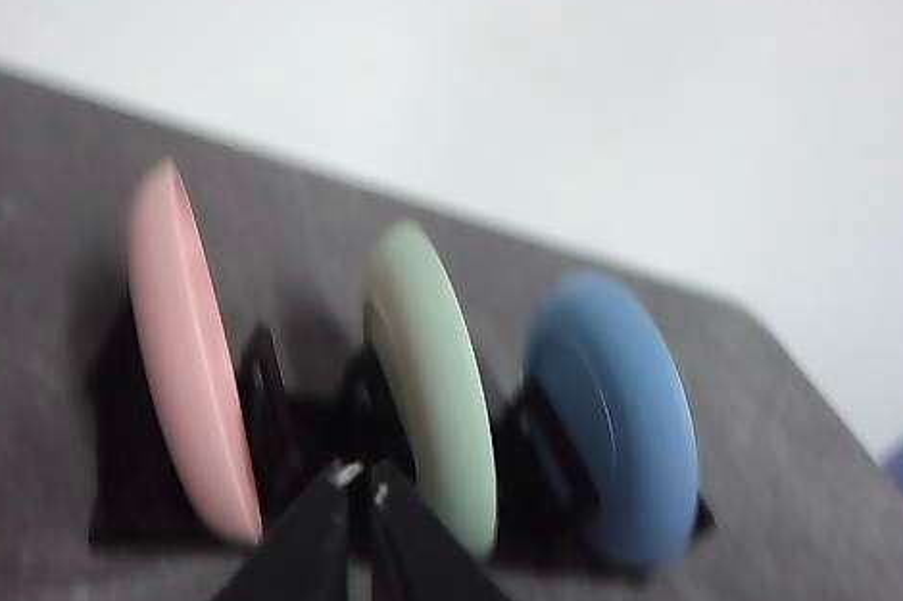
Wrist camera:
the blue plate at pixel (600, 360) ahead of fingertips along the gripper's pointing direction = 0.354 meters.
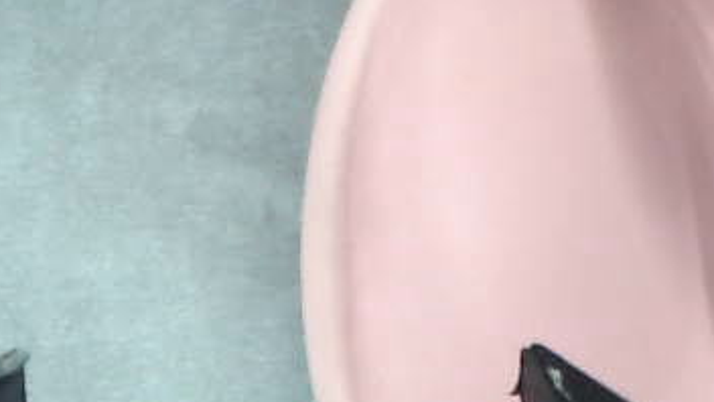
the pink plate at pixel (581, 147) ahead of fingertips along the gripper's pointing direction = 0.120 meters.
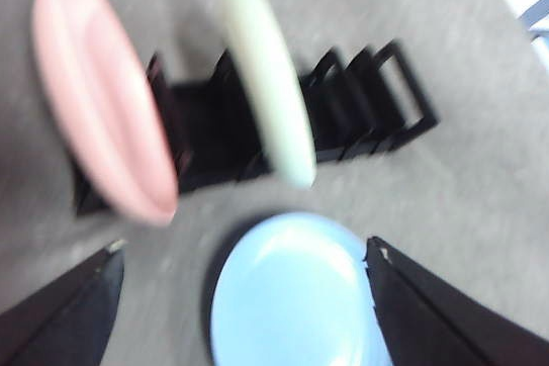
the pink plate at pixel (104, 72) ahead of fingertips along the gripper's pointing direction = 0.295 meters.
